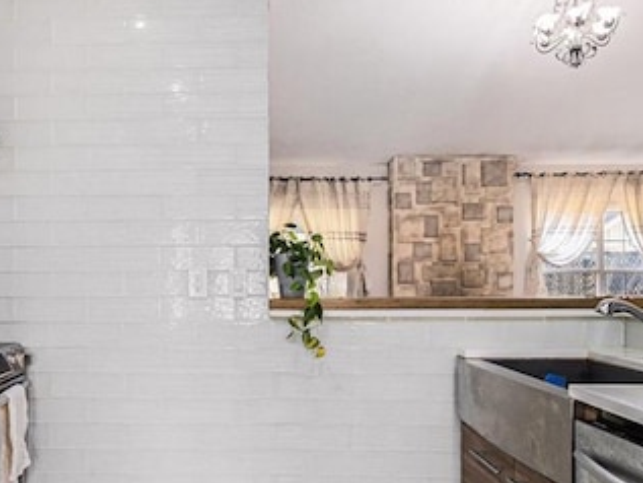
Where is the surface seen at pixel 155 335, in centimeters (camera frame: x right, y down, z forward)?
(-68, 38, 247)

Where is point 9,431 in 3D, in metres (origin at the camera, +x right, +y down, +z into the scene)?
(-1.09, 0.66, 2.02)

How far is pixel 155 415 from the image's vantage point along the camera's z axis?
2.45 m

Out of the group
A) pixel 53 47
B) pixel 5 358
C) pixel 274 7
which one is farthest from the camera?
pixel 274 7

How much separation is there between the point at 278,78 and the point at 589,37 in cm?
263

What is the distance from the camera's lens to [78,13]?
2527 millimetres

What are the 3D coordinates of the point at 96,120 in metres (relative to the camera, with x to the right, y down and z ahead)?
(-0.92, -0.49, 2.50)

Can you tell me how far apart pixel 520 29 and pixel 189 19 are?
4.10 metres

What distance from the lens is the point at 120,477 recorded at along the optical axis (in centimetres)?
242

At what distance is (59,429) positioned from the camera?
7.85 ft

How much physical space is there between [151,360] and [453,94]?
5.11 metres

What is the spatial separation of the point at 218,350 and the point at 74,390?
0.61m

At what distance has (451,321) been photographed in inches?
103

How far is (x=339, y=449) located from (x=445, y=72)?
4.68 m

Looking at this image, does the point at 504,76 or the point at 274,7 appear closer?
the point at 274,7

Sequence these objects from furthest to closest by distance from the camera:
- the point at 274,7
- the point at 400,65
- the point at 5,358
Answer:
the point at 400,65 → the point at 274,7 → the point at 5,358

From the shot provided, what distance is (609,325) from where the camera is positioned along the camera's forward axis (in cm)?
270

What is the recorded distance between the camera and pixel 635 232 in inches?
334

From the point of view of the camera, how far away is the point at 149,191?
2503 millimetres

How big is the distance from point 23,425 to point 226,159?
4.23ft

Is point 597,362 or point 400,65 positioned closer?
point 597,362

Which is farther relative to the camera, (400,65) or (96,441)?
(400,65)

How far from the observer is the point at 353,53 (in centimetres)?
595
